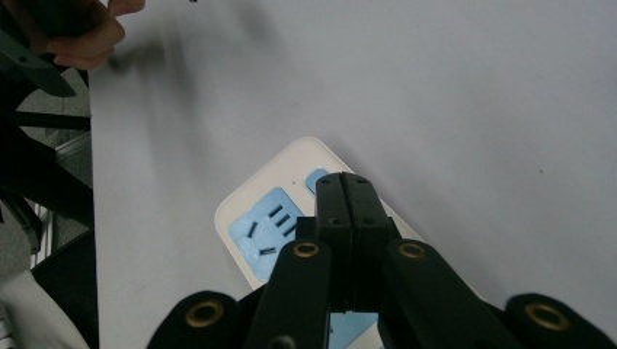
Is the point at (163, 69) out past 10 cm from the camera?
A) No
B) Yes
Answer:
B
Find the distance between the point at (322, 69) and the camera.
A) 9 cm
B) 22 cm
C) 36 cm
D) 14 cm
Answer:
B
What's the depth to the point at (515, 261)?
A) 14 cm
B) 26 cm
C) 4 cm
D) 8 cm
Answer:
A
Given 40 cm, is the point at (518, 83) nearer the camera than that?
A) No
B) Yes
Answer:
B
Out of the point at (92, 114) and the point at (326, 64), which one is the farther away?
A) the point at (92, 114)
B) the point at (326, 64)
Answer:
A
